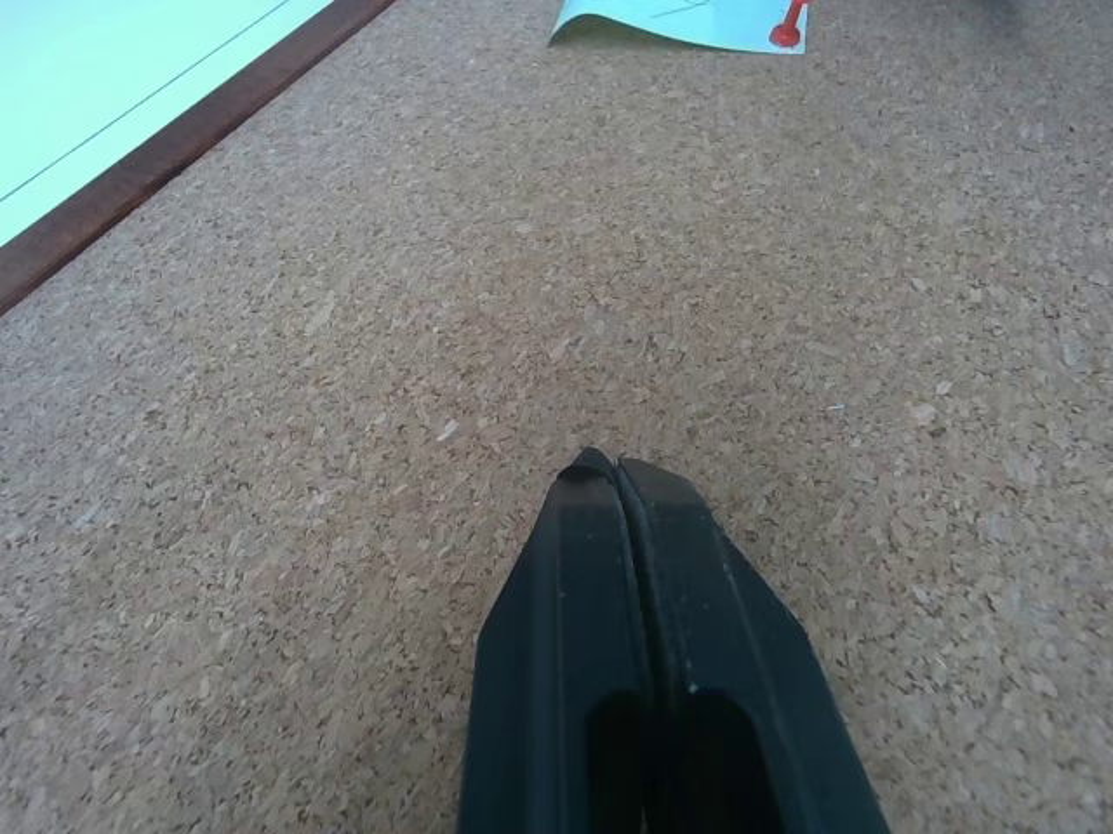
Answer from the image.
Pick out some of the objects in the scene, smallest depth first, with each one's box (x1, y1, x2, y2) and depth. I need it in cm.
1. brown cork board: [0, 0, 1113, 834]; 11.9 cm
2. red push pin: [770, 0, 810, 49]; 18.5 cm

